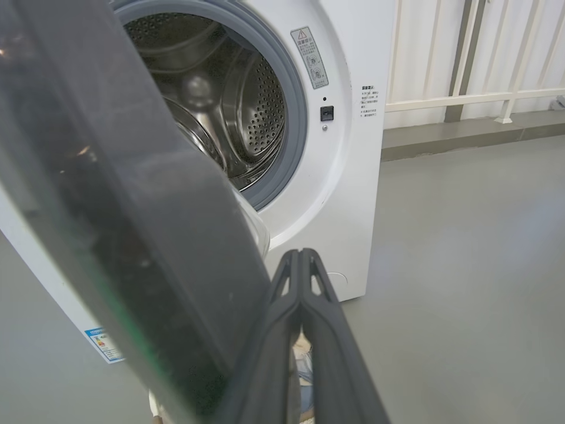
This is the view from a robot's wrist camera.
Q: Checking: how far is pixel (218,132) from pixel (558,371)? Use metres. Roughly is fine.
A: approx. 0.88 metres
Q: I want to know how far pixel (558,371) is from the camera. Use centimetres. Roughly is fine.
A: approx. 49 centimetres
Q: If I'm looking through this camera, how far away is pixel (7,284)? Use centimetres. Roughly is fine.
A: approx. 85 centimetres
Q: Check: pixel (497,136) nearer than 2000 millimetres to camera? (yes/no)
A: yes
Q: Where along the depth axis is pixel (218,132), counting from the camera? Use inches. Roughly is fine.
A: approx. 29 inches
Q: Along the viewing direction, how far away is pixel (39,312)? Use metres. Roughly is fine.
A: approx. 0.76 metres
